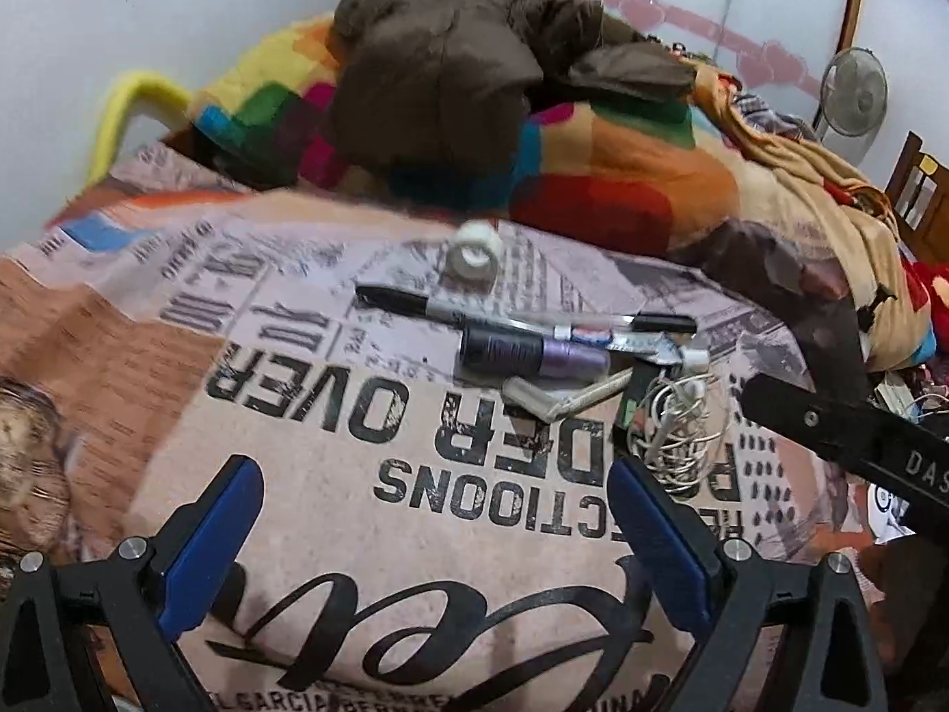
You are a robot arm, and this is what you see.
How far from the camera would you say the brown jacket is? The range from the camera to the brown jacket is 28.1 cm.
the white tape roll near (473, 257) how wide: The true width of the white tape roll near (473, 257) is 3.6 cm.
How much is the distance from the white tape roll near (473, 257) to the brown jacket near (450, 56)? The 3D distance between the white tape roll near (473, 257) and the brown jacket near (450, 56) comes to 17.3 cm.
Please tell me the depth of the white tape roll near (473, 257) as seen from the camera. The depth at the white tape roll near (473, 257) is 27.7 cm.
